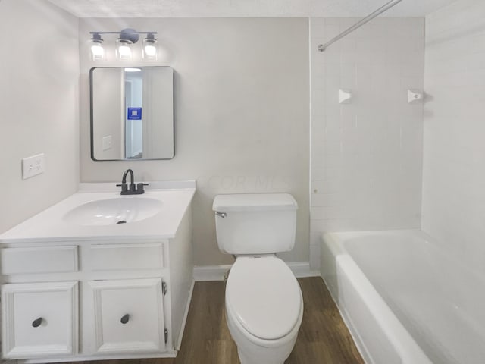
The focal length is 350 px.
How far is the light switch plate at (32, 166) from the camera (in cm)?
188.1
